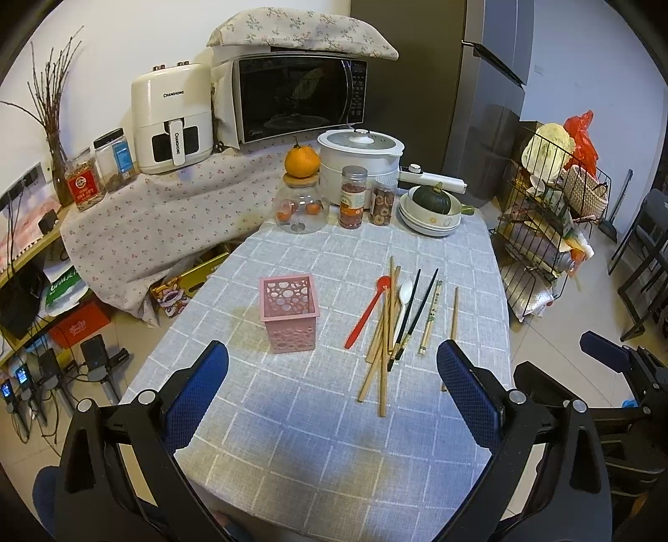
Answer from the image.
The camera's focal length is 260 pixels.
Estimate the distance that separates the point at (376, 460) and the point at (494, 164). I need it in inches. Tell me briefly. Just about 54.4 inches.
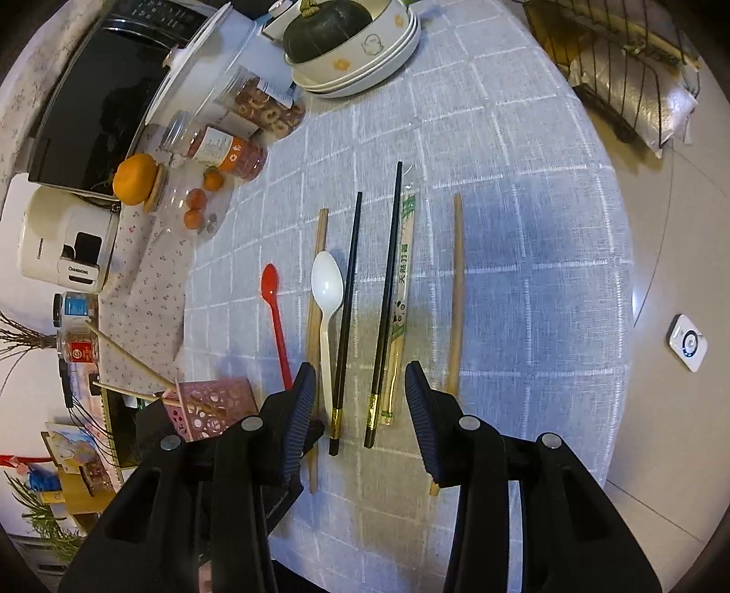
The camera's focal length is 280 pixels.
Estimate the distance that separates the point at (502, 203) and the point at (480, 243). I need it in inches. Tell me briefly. Just about 1.4 inches.
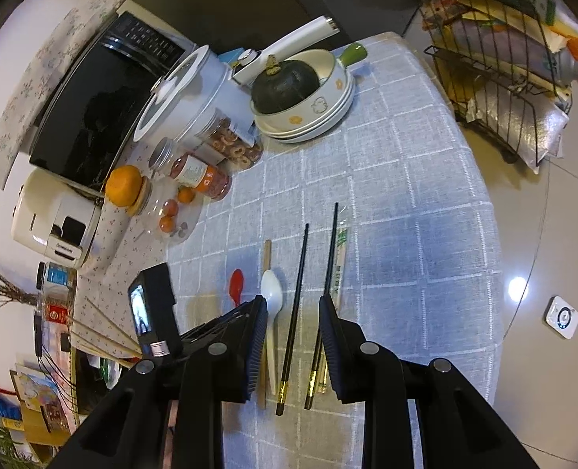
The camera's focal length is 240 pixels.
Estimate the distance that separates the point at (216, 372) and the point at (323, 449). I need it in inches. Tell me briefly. Just about 9.9 inches.
